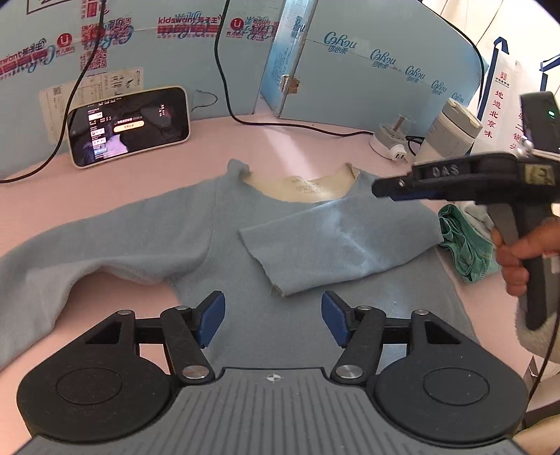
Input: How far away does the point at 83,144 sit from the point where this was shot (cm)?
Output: Somewhere near 22.6 centimeters.
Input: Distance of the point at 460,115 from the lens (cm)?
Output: That's 30.9 centimeters.
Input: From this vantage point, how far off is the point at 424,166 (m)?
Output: Approximately 0.183 meters.
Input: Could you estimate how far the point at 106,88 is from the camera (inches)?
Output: Looks like 8.6 inches.
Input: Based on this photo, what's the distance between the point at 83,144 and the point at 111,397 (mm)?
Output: Around 286 millimeters, point to point.
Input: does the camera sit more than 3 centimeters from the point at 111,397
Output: yes
